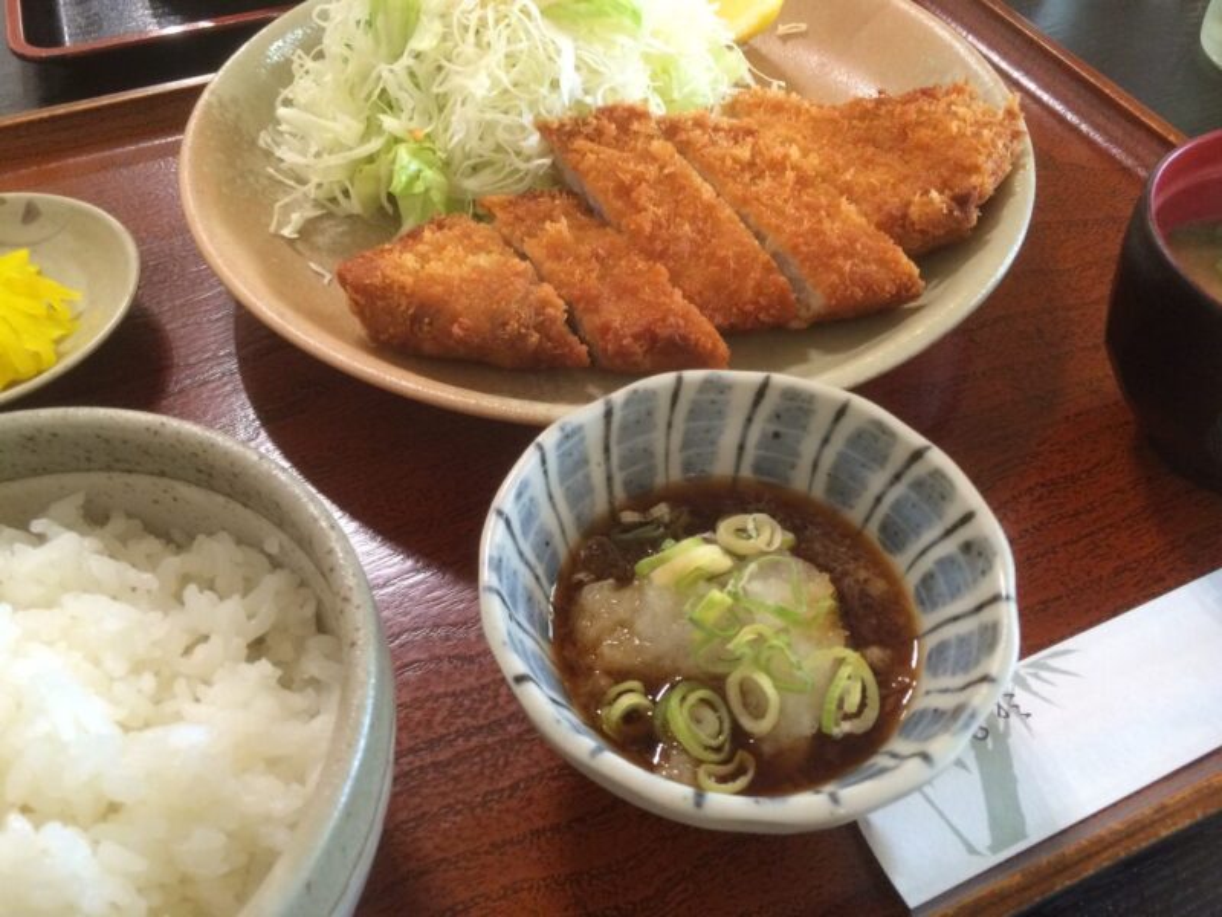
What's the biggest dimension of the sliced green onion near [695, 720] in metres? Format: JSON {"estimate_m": 0.018}
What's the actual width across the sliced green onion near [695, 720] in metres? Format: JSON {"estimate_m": 0.012}
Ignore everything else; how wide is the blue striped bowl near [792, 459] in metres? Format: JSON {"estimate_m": 0.109}
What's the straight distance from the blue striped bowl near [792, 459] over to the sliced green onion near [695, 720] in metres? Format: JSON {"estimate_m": 0.064}
